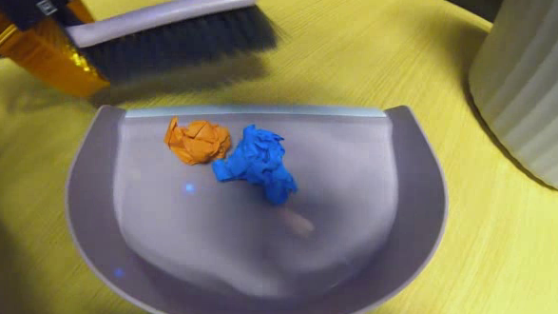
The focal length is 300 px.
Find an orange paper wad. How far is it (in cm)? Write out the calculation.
Position in the image: (197, 140)
Opposite edges: (163, 139), (230, 145)
Apparent span = sqrt((230 - 163)^2 + (145 - 139)^2) = 67 px
Physical span: about 4.2 cm
Distance from the camera = focal length * physical span / apparent span = 300 * 4.2 / 67 = 18.8 cm
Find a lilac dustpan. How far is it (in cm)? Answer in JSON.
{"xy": [262, 247], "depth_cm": 16.5}
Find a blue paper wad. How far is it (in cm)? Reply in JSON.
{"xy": [253, 162], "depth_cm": 17.4}
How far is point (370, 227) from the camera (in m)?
0.168
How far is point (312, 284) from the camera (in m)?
0.155
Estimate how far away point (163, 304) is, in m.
0.127
